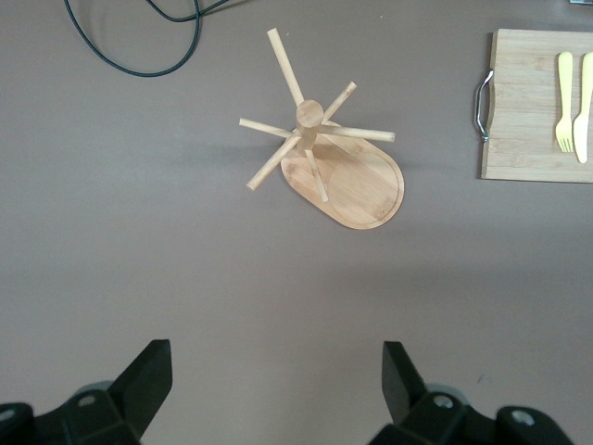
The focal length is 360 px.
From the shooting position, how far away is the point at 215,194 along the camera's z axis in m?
0.608

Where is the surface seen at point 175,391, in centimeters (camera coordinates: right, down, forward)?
(-22.3, 29.7, 64.1)

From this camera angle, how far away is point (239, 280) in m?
0.623

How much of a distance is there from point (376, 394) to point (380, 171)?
15.65 inches

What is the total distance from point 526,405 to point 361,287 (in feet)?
1.246

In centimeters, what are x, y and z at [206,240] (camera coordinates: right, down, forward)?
(-16.0, 2.4, 61.6)

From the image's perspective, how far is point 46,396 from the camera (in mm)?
637

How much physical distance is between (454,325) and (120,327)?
59.0 centimetres

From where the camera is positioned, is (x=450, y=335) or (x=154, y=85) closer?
(x=154, y=85)

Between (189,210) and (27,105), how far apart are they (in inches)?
12.46

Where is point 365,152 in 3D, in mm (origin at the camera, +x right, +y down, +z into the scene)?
(110, -123, 596)

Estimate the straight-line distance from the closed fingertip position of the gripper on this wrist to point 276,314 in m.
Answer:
0.475

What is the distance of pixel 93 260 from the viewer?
615 millimetres

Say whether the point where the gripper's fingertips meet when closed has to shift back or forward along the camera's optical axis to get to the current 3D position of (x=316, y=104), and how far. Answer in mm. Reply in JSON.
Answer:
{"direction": "forward", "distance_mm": 147}

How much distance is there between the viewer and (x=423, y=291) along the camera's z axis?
2.065 ft

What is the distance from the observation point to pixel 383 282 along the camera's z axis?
0.627 m

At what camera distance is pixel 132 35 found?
582mm

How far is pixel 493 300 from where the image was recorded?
633 mm

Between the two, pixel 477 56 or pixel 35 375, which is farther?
pixel 35 375

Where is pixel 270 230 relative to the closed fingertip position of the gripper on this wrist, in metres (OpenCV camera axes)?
(-0.040, -0.056, 0.451)

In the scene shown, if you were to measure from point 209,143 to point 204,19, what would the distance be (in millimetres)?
200

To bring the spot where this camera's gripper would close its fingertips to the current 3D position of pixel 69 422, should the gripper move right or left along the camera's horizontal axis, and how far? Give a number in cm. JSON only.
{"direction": "left", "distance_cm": 5.1}

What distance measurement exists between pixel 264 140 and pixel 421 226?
0.305 metres

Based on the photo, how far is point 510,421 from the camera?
9.5 centimetres
